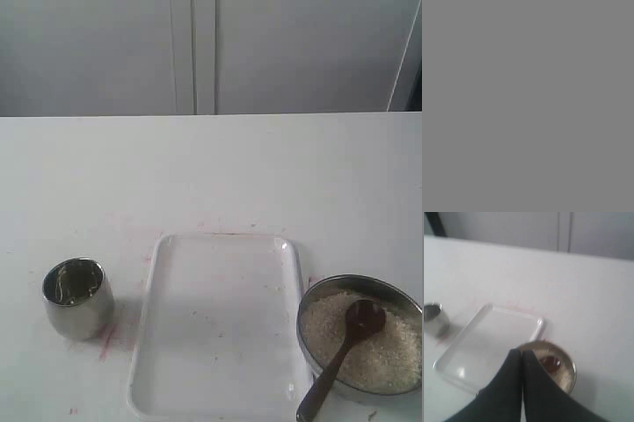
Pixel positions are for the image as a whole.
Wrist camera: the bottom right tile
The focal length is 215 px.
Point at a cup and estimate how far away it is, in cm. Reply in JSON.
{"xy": [433, 318], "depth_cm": 55.4}
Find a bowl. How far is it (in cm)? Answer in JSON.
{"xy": [568, 366], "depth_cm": 44.4}
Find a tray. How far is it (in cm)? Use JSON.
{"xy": [487, 345], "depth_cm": 56.1}
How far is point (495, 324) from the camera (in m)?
0.615
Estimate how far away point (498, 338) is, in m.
0.575
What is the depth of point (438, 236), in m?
1.486
